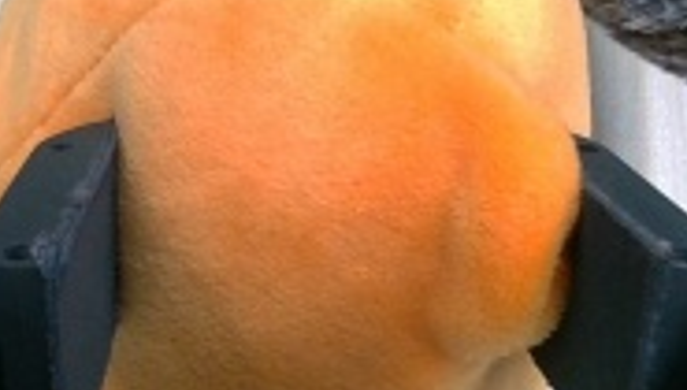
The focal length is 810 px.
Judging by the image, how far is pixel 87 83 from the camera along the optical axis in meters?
0.09

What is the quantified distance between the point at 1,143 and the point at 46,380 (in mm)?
46

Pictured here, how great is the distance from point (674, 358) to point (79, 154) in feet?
0.20

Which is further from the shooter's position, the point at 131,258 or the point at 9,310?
the point at 131,258

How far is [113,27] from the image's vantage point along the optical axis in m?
0.09

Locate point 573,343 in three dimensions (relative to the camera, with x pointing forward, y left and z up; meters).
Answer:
(0.088, -0.023, -0.015)

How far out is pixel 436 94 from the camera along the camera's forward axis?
8.4 cm

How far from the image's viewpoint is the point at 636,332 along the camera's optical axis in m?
0.07

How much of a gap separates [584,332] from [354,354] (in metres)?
0.02

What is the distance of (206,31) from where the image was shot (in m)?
0.09

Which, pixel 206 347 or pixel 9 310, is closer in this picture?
pixel 9 310

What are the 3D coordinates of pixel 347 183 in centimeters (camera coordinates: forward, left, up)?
(8.3, 0.0, 0.1)

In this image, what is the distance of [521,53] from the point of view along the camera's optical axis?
9.3 cm

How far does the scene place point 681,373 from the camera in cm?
7.4

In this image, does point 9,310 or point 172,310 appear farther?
point 172,310

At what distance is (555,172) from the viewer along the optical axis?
0.09 meters

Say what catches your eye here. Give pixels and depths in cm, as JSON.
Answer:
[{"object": "orange plush toy", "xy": [291, 98], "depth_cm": 8.4}]
